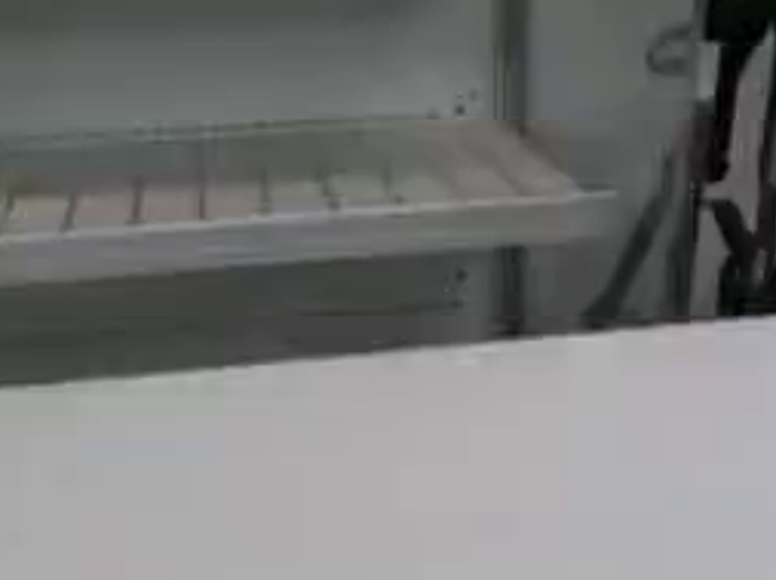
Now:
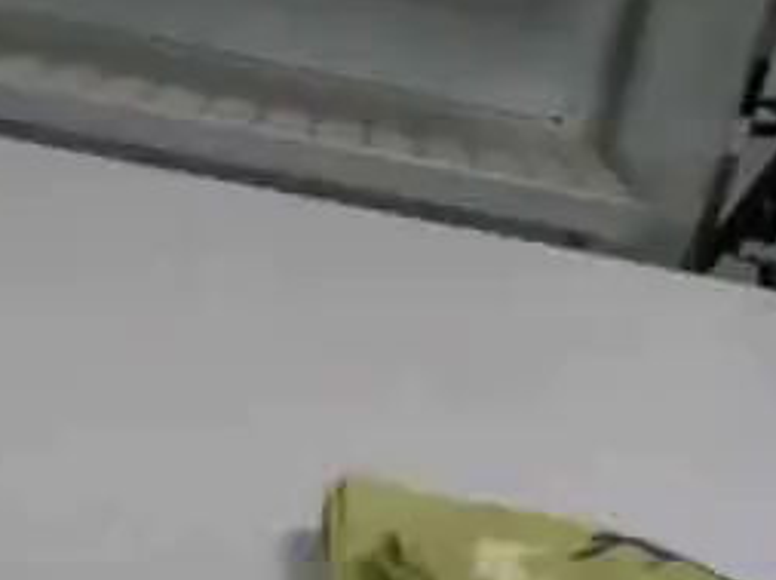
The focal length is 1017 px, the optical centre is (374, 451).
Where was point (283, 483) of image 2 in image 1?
out of view
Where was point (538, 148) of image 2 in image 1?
[451, 153]
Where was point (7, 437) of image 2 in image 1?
out of view
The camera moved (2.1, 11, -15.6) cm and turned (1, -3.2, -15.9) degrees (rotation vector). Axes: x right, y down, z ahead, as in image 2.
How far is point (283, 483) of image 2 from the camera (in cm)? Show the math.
In image 1: out of view, so can't triangulate
Depth by eye ≈ 31.1 cm
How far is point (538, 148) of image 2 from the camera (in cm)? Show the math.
In image 1: (451, 153)
Lens distortion: small
With the camera's turn undone = (451, 153) rotated by (-1, 3.2, 15.9) degrees = (584, 210)
Disparity in y = 210 − 148 = 62 px
Pixels from centre = 210 − 451 = -241 px
Depth = (focal length × move down − pixels from centre × move ahead) ÷ disparity = (1017 × 11 − (-241) × (-15.6)) ÷ 62 = (11187 − 3759.6) ÷ 62 = 7427.4 ÷ 62 = 119.8 cm
